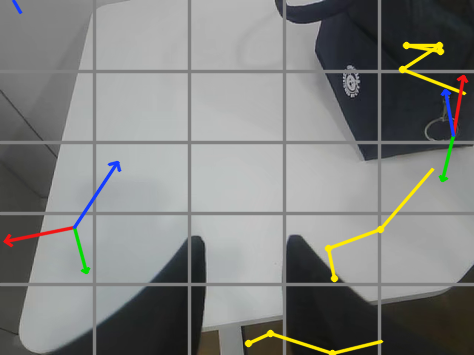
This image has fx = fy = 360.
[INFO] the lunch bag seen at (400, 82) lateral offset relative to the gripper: 132 mm to the right.
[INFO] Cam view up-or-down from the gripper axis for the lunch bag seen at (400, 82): Up.
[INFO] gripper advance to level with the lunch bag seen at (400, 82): 211 mm.
